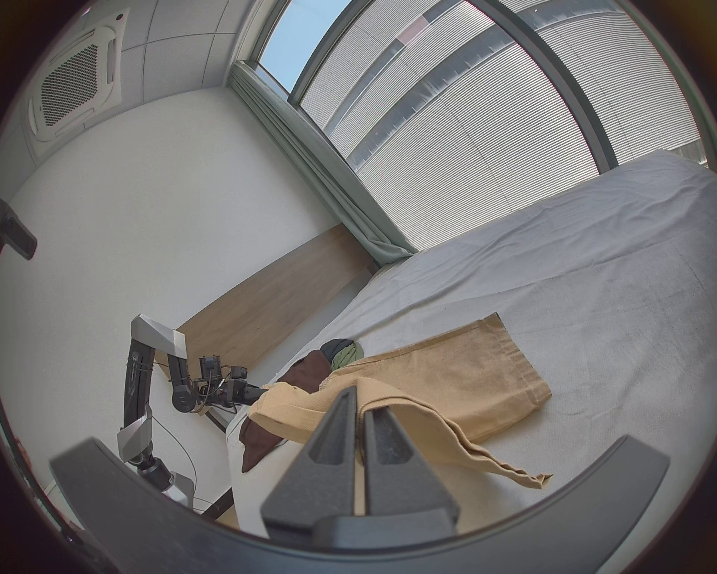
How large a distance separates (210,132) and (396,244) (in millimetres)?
1728

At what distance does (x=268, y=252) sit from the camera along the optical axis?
1.126m

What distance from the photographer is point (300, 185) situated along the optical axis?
1.388 metres

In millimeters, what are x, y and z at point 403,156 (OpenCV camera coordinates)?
(279, -795, 1021)

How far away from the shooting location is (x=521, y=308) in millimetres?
320

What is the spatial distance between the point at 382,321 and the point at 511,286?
0.422 m

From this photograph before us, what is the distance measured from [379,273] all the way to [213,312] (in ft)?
3.527

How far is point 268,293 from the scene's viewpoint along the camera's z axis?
3.357 ft

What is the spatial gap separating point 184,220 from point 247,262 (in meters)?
0.470

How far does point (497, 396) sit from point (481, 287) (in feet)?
1.129

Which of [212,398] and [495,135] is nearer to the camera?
[212,398]

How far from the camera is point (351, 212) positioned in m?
1.306

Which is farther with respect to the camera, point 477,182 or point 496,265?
point 477,182

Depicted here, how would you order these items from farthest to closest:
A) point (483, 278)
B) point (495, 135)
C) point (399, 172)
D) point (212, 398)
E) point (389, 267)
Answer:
1. point (389, 267)
2. point (399, 172)
3. point (495, 135)
4. point (483, 278)
5. point (212, 398)

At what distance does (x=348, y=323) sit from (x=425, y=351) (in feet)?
1.756

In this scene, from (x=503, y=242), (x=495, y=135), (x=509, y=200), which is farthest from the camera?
(x=509, y=200)

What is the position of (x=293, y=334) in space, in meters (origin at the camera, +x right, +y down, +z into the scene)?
(-0.367, 0.267, 1.055)

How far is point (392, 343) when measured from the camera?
539 mm

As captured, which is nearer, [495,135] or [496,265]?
[496,265]

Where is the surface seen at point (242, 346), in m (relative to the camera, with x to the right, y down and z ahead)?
(-0.581, 0.295, 0.867)

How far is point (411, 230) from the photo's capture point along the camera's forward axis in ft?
4.163

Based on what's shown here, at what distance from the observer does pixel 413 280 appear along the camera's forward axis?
2.832 ft

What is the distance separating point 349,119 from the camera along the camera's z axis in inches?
41.90
